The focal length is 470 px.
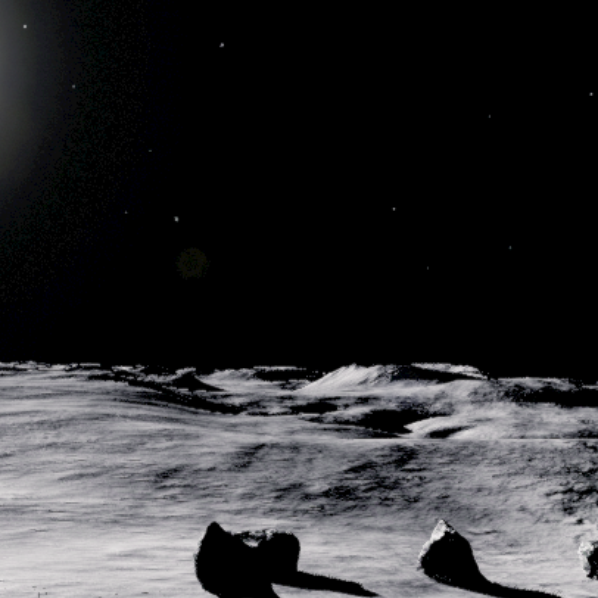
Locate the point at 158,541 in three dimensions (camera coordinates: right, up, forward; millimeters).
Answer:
(-6581, -11397, 21256)

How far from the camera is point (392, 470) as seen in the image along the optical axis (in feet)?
163

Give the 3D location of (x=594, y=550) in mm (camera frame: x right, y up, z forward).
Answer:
(12922, -11142, 20707)

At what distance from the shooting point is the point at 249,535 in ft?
54.1

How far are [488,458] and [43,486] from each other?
48421 mm

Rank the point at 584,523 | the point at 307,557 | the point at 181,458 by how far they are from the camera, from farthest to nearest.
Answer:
the point at 181,458, the point at 584,523, the point at 307,557

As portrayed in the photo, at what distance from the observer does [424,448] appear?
204 feet

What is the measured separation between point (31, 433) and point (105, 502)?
139 ft

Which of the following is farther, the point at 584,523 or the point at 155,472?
the point at 155,472

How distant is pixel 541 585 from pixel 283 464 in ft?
110

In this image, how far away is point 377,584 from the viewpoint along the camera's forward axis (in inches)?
636

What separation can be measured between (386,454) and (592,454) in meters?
27.6

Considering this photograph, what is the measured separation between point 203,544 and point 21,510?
21.3 meters

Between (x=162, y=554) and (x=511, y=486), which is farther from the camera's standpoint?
(x=511, y=486)

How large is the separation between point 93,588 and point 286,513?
24233 mm

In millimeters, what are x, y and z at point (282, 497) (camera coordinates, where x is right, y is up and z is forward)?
(-1445, -16402, 37830)

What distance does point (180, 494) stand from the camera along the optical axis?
36.1 meters

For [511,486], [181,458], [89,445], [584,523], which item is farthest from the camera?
[89,445]

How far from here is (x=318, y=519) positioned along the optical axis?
108ft

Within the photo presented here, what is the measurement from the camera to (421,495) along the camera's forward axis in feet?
136

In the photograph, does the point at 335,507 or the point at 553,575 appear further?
the point at 335,507

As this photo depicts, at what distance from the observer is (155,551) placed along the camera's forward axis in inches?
750

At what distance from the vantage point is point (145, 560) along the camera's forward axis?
16.9 m
